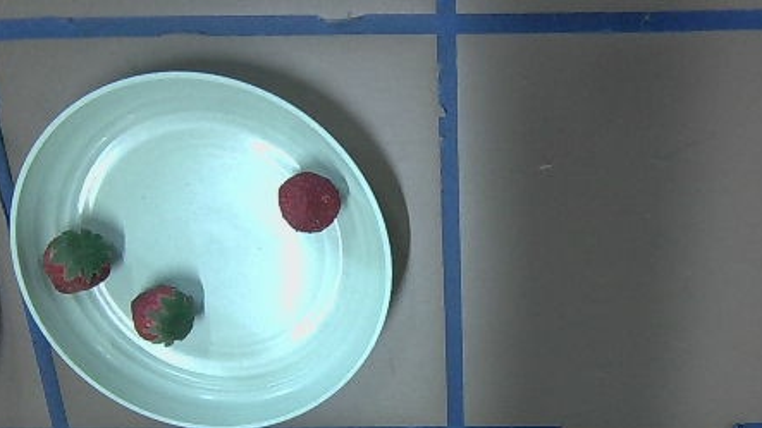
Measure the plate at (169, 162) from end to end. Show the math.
Physical span ≈ 19.5 cm
Opposite edges: (62, 113), (338, 388)
Span in pixels = sqrt((338 - 62)^2 + (388 - 113)^2) = 390 px
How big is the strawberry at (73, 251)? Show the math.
Physical span ≈ 3.0 cm
Opposite edges: (62, 232), (93, 284)
Span in pixels = sqrt((93 - 62)^2 + (284 - 232)^2) = 61 px
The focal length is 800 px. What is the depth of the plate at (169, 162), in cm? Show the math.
Distance from the camera = focal length * physical span / span in pixels = 800 * 19.5 / 390 = 40.0 cm
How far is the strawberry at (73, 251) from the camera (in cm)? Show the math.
Distance from the camera = focal length * physical span / span in pixels = 800 * 3.0 / 61 = 39.3 cm
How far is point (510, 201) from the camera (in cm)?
43.1
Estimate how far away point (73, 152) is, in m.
0.408
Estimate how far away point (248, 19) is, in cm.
39.8
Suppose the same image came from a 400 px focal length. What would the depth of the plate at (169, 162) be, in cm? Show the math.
Distance from the camera = focal length * physical span / span in pixels = 400 * 19.5 / 390 = 20.0 cm
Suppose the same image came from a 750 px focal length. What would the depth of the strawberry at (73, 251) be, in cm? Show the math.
Distance from the camera = focal length * physical span / span in pixels = 750 * 3.0 / 61 = 36.9 cm
